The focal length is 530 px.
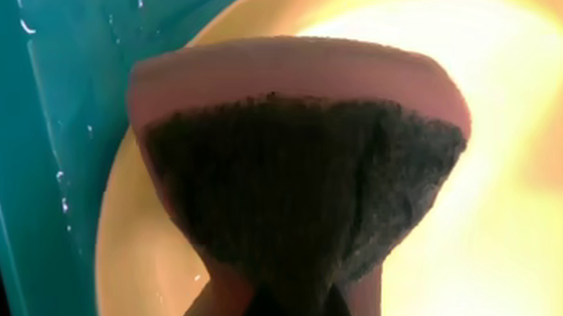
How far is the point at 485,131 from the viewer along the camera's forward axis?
169 mm

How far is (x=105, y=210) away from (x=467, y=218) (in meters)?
0.113

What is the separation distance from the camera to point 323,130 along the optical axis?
0.094 metres

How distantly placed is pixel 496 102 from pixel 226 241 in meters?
0.111

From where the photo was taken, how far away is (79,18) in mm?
157

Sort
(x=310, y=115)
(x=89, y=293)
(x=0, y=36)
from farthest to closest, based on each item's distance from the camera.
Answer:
(x=89, y=293), (x=0, y=36), (x=310, y=115)

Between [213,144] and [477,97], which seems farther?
[477,97]

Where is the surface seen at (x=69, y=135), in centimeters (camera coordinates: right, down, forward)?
(-6.4, -0.7, 16.2)

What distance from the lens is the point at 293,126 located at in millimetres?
94

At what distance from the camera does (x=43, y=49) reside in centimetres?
15.8

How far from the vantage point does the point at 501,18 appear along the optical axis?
162 mm

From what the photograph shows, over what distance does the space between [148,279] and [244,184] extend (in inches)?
3.56

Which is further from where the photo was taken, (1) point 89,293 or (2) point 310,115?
(1) point 89,293

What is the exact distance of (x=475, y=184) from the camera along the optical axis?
0.172 m

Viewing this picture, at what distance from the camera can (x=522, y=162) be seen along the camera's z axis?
171 mm

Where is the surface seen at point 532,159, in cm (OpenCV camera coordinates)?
(8.2, 0.0, 17.2)

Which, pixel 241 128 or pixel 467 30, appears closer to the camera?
pixel 241 128

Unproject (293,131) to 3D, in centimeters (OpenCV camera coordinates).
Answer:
(0.2, -0.5, 9.4)

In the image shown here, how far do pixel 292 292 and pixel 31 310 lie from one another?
0.329 ft

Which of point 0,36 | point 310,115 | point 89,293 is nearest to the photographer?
point 310,115

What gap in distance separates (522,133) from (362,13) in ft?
0.214

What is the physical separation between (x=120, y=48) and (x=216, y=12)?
0.101ft

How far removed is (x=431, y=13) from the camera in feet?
0.528
